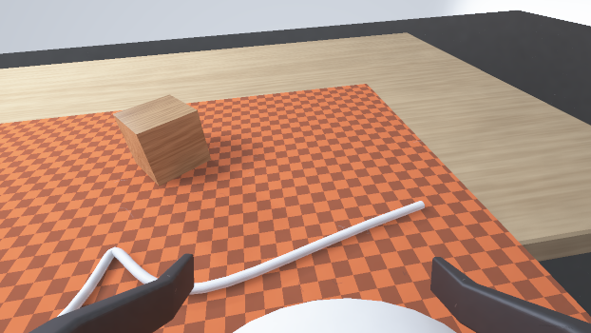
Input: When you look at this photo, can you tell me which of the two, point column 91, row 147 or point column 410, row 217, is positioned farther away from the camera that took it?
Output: Point column 91, row 147.
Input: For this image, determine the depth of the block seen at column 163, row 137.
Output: Approximately 9.6 inches.
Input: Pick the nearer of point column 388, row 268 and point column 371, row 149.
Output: Point column 388, row 268.
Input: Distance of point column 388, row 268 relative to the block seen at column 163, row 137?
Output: Approximately 7.9 inches.
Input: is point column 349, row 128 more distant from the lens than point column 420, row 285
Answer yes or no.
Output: Yes.
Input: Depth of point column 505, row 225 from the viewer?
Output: Approximately 8.1 inches.
